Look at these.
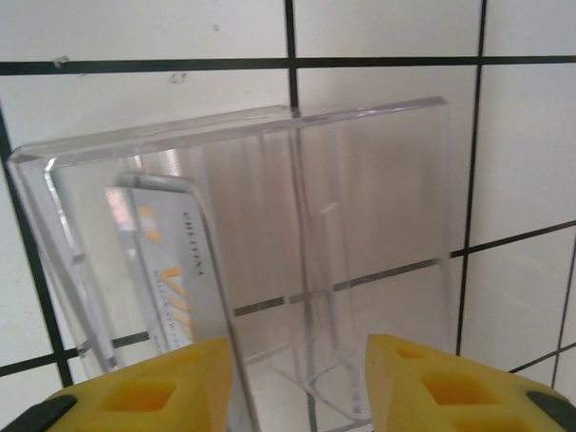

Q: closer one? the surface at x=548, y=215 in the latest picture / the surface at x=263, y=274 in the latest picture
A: surface at x=263, y=274 in the latest picture
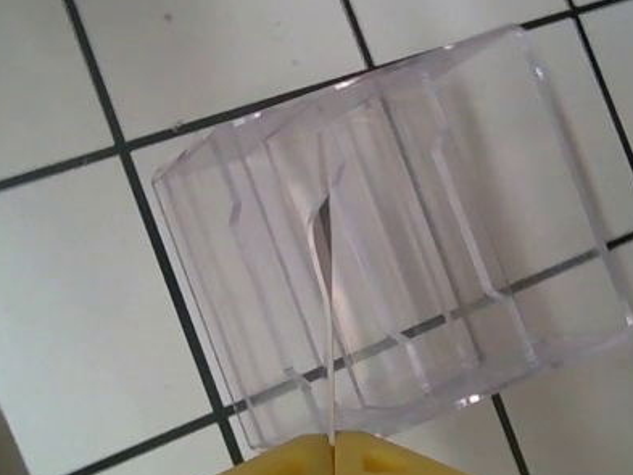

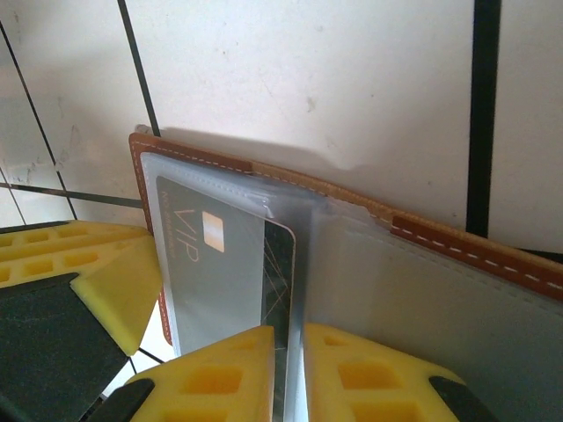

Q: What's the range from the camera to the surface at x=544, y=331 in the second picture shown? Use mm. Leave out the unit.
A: 256
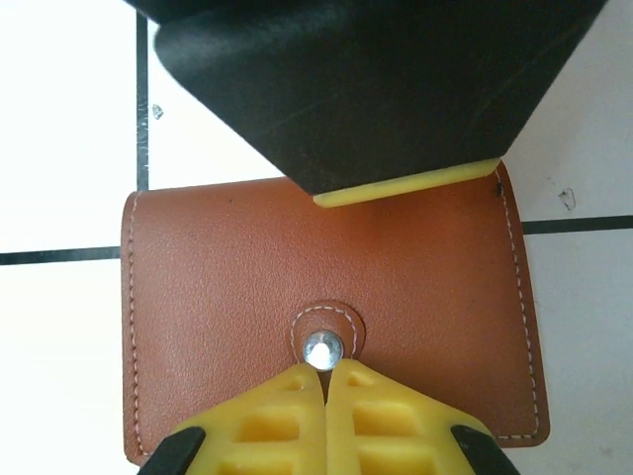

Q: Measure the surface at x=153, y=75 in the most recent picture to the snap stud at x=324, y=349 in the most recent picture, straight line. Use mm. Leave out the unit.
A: 103
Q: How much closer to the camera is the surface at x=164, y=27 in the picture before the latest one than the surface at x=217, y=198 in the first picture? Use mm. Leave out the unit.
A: 47
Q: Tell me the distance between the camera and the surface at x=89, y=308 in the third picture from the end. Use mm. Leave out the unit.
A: 216
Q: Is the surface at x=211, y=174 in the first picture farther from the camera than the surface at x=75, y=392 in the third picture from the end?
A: no
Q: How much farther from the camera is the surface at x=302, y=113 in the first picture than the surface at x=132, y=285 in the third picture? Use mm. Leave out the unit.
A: 33
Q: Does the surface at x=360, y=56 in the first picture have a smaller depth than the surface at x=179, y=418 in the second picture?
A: yes
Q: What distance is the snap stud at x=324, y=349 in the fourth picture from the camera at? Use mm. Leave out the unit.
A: 98
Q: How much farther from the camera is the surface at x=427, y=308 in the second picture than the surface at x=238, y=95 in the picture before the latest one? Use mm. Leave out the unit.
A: 152
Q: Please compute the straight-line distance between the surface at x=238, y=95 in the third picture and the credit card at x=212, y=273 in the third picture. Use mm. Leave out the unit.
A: 58
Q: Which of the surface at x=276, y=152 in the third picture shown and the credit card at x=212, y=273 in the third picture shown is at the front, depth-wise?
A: surface at x=276, y=152 in the third picture shown
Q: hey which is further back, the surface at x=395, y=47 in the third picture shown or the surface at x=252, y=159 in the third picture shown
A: surface at x=252, y=159 in the third picture shown
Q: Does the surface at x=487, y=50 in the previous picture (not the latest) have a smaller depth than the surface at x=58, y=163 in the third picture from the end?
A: yes
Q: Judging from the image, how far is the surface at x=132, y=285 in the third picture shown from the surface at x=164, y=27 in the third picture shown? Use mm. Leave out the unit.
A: 83
